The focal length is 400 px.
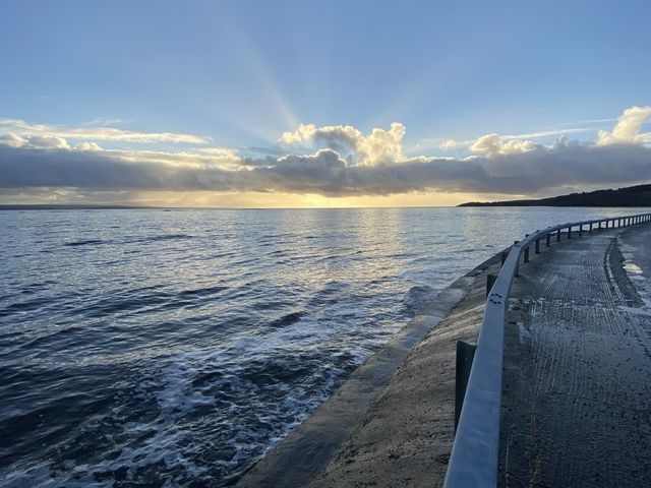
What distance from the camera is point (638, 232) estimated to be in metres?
29.1

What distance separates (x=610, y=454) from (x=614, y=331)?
3706 mm

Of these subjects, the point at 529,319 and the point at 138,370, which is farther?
the point at 138,370

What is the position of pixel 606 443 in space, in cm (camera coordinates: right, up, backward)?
(225, -160, -319)

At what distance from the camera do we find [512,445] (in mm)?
3133

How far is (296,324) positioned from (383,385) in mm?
5214

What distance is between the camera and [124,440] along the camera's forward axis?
5.64m

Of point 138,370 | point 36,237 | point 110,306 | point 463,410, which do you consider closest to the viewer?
point 463,410

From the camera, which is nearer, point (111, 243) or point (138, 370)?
point (138, 370)

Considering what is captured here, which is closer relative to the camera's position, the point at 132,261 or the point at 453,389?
the point at 453,389

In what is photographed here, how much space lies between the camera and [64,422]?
6219 mm

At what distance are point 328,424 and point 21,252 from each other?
35.5 metres

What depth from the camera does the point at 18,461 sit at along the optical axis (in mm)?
5203

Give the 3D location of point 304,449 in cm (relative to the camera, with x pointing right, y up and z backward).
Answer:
(-25, -251, -486)

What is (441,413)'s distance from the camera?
13.4ft

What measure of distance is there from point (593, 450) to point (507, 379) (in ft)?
4.03

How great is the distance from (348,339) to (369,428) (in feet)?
18.0

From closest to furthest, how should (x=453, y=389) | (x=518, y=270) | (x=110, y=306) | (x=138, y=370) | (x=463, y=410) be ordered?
(x=463, y=410) < (x=453, y=389) < (x=138, y=370) < (x=518, y=270) < (x=110, y=306)

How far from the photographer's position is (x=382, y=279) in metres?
18.8

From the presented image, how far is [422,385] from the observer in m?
5.00

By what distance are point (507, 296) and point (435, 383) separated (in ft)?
4.65

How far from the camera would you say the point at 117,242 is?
41750 mm

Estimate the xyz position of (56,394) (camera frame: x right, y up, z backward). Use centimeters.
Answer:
(-481, -270, -714)
